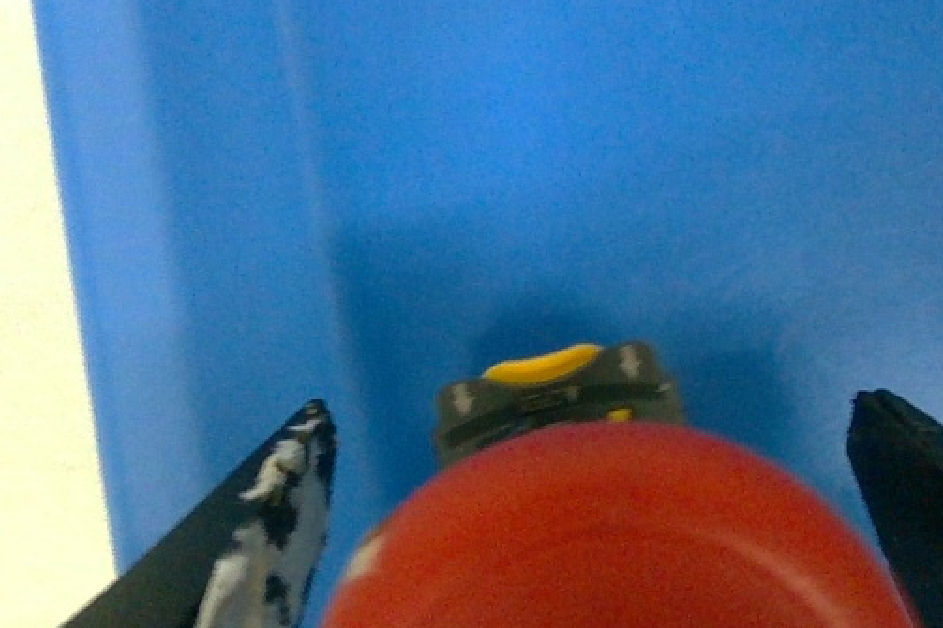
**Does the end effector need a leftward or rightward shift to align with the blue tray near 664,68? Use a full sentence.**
With respect to the fingers, the blue tray near 664,68 is located on the right.

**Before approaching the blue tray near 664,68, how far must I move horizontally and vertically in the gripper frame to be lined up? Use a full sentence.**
The alignment correction needed for the blue tray near 664,68 in gripper coordinates is 12 mm right and 36 mm up.

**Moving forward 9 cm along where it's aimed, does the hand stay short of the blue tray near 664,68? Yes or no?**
no

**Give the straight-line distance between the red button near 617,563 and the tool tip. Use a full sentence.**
Measured at the fingertips, my distance to the red button near 617,563 is 42 mm.

